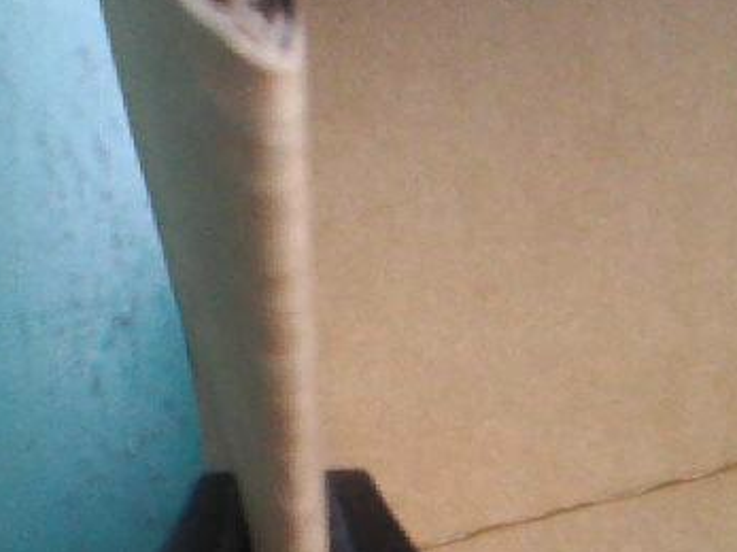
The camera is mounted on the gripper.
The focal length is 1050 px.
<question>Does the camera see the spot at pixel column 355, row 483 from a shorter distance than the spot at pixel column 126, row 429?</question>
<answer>yes</answer>
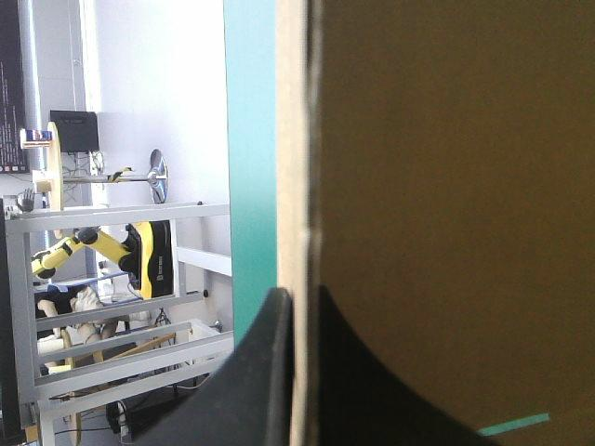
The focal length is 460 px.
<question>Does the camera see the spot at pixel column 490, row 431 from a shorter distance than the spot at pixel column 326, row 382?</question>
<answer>no</answer>
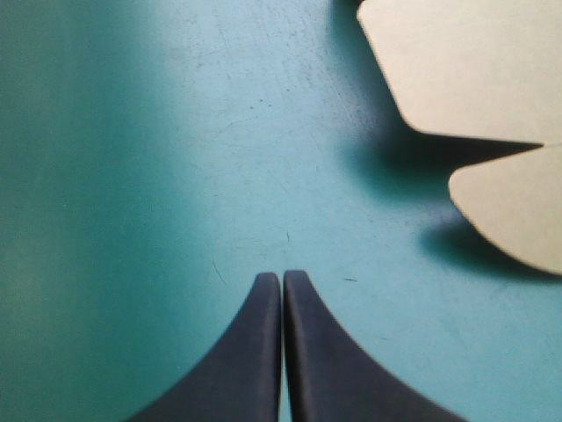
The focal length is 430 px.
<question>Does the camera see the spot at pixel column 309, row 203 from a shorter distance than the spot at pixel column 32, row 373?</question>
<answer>no</answer>
